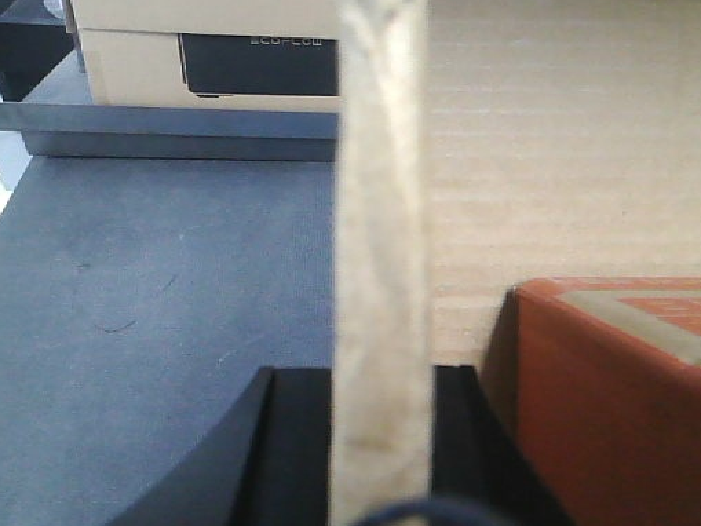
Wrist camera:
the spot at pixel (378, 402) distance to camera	2.8 in
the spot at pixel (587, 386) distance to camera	7.3 in
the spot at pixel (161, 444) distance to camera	21.7 in
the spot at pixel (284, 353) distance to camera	24.6 in
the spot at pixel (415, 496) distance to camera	2.8 in
